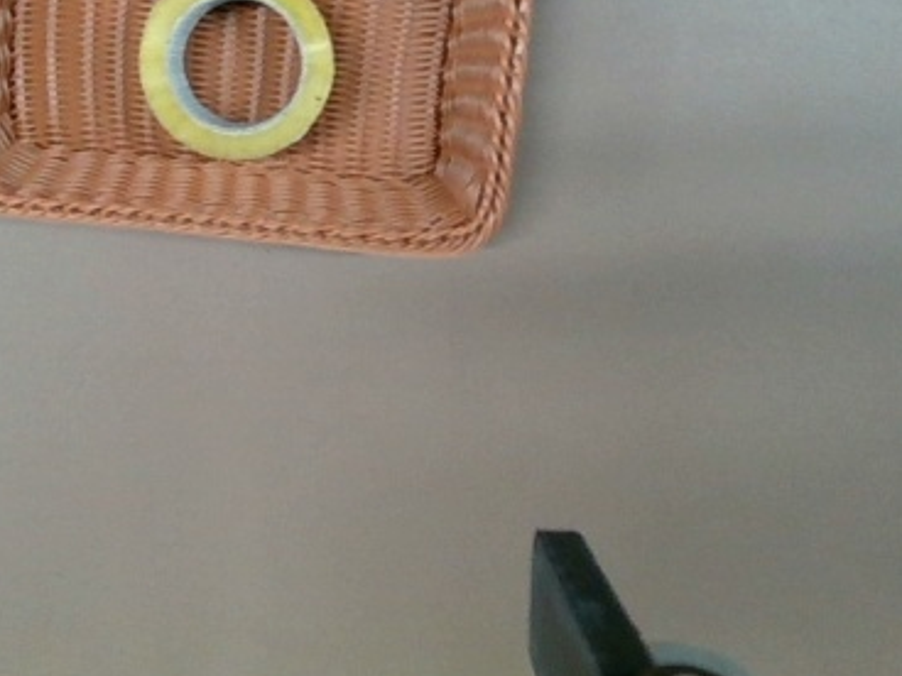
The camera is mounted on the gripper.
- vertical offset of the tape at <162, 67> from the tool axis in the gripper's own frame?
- 12.0 cm up
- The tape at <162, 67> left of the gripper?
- yes
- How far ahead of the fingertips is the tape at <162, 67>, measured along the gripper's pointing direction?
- 41.3 cm
